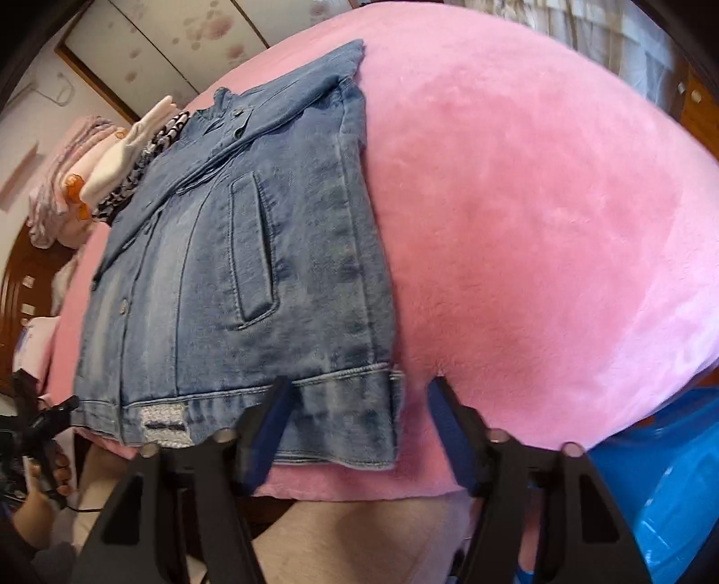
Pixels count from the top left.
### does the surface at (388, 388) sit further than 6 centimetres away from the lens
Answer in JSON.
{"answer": true}

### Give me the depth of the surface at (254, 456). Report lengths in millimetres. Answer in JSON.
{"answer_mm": 67}

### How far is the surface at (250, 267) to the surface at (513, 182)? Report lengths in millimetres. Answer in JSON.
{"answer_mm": 142}

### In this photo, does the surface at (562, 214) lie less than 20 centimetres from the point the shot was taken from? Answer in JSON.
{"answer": true}

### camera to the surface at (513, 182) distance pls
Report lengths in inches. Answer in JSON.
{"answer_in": 3.9}

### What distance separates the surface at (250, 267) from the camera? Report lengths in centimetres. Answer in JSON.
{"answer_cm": 14.4}

